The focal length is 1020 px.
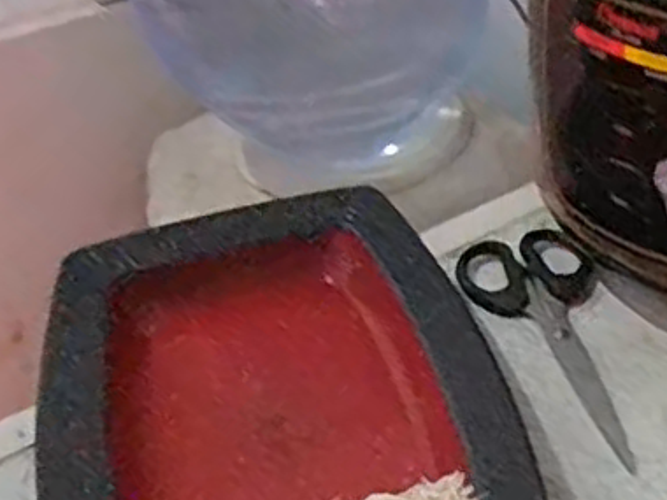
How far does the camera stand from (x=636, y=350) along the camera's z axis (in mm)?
428

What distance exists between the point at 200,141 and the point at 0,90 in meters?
0.180

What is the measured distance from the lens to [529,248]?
0.488 metres

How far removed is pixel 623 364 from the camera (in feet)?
1.385

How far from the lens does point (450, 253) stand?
0.504 meters

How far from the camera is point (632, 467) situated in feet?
1.246

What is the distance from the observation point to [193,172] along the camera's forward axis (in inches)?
31.87

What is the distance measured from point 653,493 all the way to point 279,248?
216 mm

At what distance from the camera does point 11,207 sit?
915 millimetres

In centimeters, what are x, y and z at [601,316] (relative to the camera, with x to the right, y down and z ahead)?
(12.1, 3.0, 44.7)

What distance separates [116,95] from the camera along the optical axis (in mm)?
904

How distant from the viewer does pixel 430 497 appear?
35.2 centimetres

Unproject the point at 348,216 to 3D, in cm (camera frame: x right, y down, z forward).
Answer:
(0.8, -1.7, 51.3)

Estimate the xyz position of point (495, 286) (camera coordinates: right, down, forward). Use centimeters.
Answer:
(7.6, 1.7, 46.9)

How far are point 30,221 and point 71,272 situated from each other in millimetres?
457

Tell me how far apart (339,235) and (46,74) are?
0.453 metres
